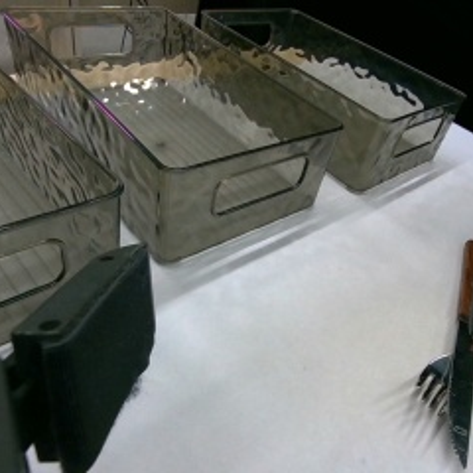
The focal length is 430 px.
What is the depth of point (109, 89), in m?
0.44
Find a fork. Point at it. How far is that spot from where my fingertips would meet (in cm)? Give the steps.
Where the fingertips would meet: pixel (316, 265), depth ≈ 11.4 cm
Fork: pixel (432, 383), depth ≈ 25.6 cm
Ahead = object depth − fingertip depth = 25.6 − 11.4 = 14.2 cm
Right of the fingertips ≈ 8.2 cm
Down from the fingertips ≈ 8.0 cm
Distance = √(ahead² + right² + down²) = √(14.2² + 8.2² + 8.0²) = 18.2 cm
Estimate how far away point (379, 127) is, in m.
0.35
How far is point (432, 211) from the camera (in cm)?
40.2
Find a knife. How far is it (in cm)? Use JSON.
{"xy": [462, 381], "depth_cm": 25.6}
